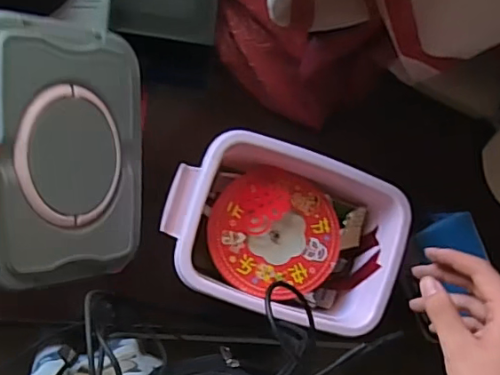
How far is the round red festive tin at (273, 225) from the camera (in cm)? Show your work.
Edge pixels: (207, 232), (340, 232)
Real size ≈ 15.8 cm
Size in pixels = 340 − 207 = 133 px
Focal length ≈ 530 px
Distance = focal length × real size ÷ size in pixels = 530 × 15.8 ÷ 133 = 63.0 cm
